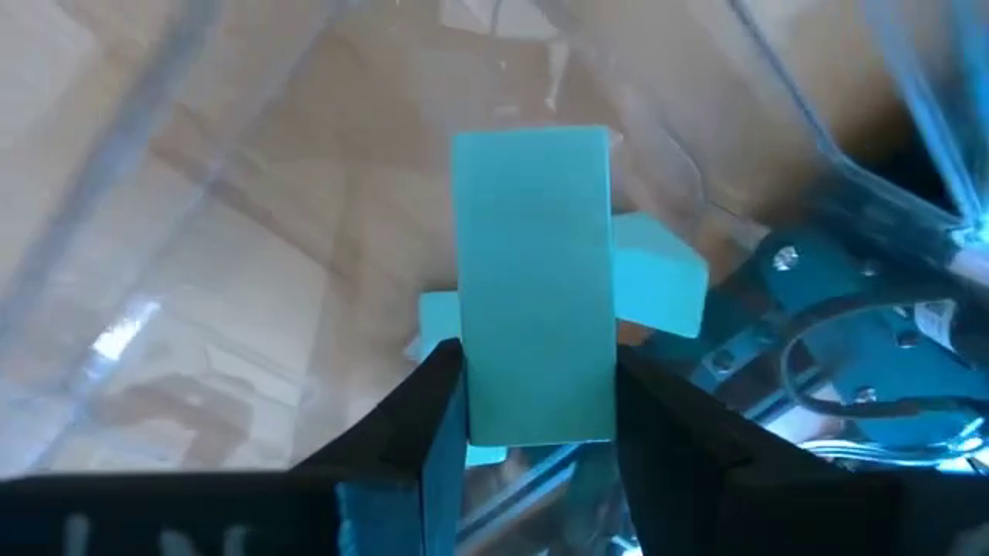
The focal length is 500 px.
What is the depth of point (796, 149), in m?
0.19
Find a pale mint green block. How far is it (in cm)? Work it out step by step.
Location: (535, 264)
Edge pixels: (529, 130), (541, 443)
Size in pixels = sqrt((541 - 529)**2 + (443 - 130)**2) = 313 px
True size ~ 5.8 cm
Distance = focal length * true size / size in pixels = 500 * 5.8 / 313 = 9.3 cm
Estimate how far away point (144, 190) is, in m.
0.15
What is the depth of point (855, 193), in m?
0.19
